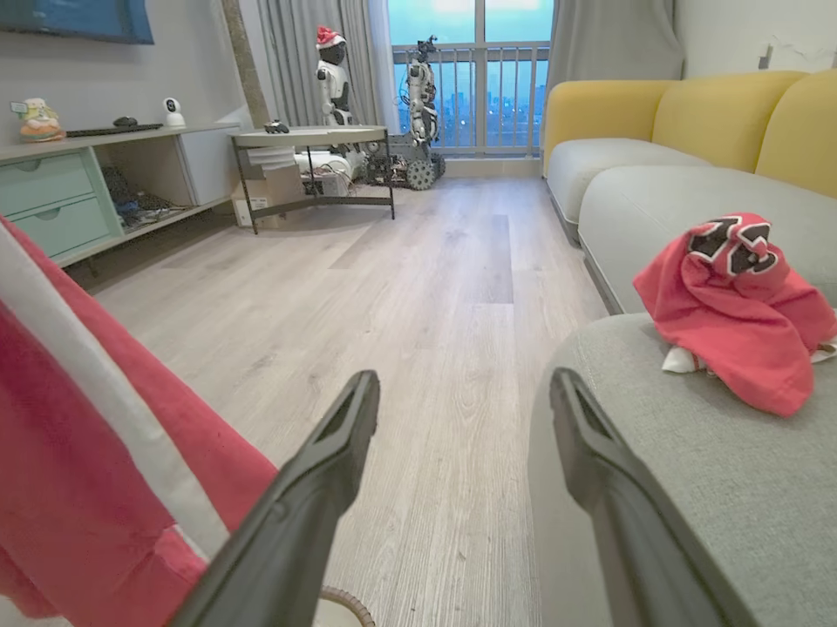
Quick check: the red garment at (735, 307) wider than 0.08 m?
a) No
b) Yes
b

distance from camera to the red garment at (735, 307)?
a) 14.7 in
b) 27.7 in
a

